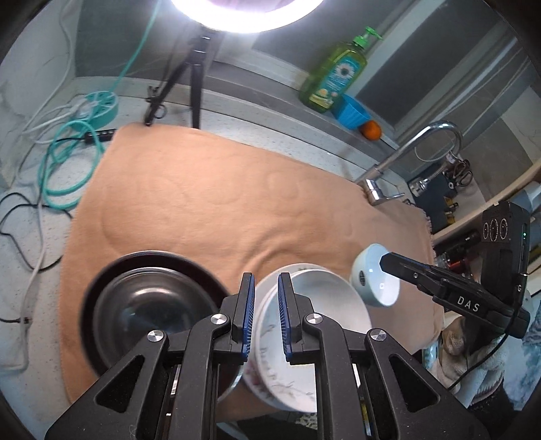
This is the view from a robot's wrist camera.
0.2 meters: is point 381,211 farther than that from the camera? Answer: Yes
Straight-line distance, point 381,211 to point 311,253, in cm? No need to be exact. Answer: 28 centimeters
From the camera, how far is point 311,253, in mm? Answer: 319 millimeters
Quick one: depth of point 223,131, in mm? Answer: 402 millimeters
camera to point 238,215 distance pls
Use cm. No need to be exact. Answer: 29 centimeters
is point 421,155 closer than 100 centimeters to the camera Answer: Yes
